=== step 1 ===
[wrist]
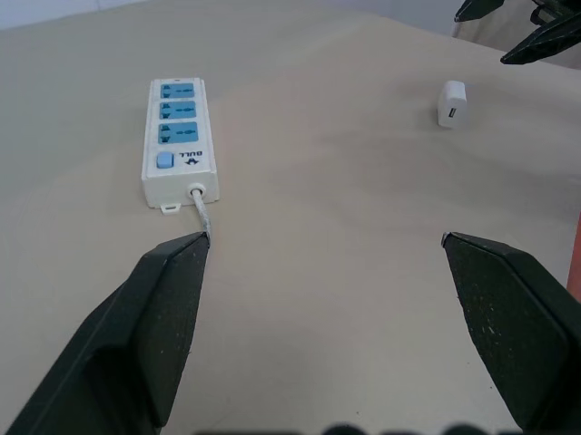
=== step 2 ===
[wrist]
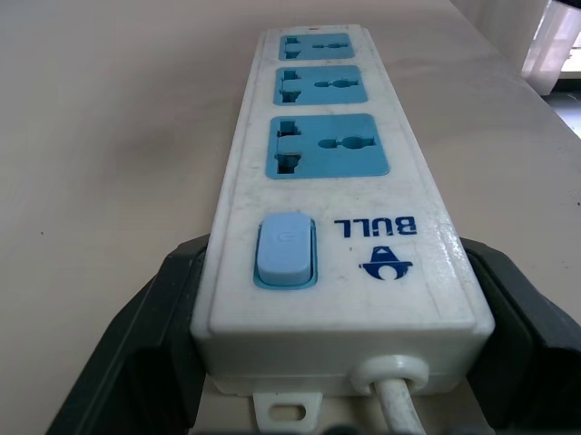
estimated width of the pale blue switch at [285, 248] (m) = 0.01
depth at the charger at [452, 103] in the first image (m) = 0.39
